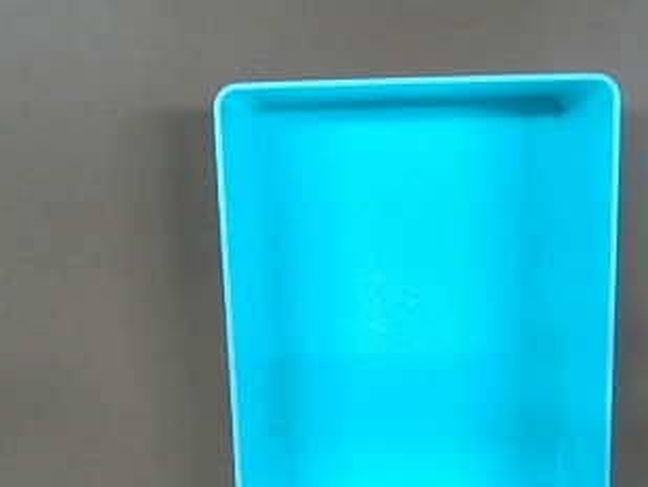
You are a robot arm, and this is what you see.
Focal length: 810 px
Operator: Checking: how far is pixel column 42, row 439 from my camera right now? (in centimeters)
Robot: It's about 62.9 centimeters away.
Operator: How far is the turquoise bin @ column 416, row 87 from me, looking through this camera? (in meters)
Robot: Roughly 0.495 meters.
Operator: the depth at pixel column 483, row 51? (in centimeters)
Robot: Its depth is about 57.4 centimeters.
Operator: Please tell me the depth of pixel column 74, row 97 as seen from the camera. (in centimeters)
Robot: It's about 59.0 centimeters away.
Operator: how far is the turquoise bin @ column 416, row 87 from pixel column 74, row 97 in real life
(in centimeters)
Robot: 25.4 centimeters or so.
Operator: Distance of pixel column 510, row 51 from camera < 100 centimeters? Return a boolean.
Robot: True
